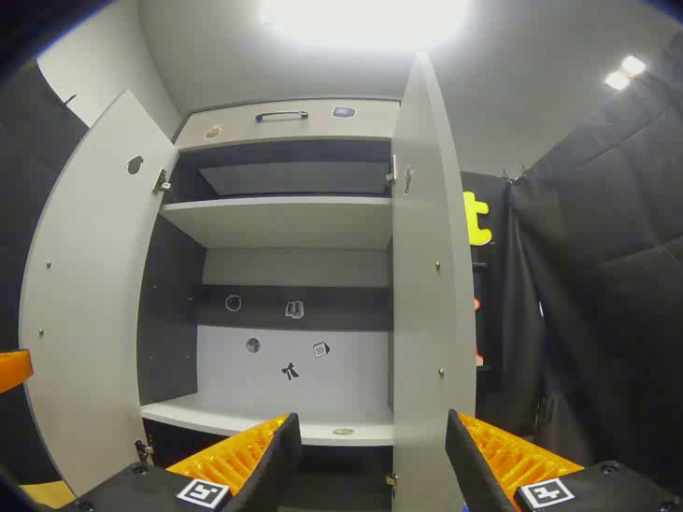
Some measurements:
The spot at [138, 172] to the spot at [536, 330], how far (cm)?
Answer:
132.5 cm
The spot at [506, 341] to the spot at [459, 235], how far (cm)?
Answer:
100.4 cm
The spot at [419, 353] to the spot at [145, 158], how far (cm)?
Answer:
60.6 cm
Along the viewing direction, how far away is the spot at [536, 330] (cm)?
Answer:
92.9 cm
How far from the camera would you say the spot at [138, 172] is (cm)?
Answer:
45.1 cm
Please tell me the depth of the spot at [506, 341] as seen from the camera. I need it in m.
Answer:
0.974 m
